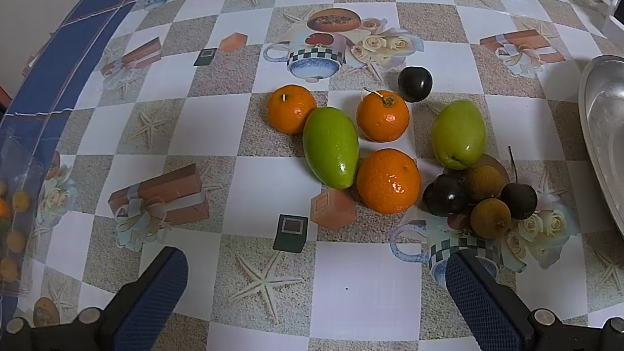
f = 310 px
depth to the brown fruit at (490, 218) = 6 inches
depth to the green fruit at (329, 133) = 7 inches
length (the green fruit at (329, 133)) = 2 inches
